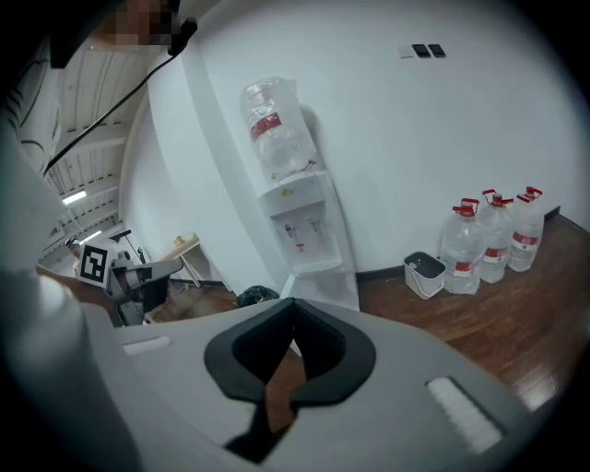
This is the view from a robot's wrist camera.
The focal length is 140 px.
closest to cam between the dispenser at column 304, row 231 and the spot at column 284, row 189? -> spot at column 284, row 189
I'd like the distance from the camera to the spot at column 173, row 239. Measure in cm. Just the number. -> 153.8
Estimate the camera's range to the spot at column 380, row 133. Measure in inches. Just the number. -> 21.8
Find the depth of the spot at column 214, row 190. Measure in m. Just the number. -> 0.716
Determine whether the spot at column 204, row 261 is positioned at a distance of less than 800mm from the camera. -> No.
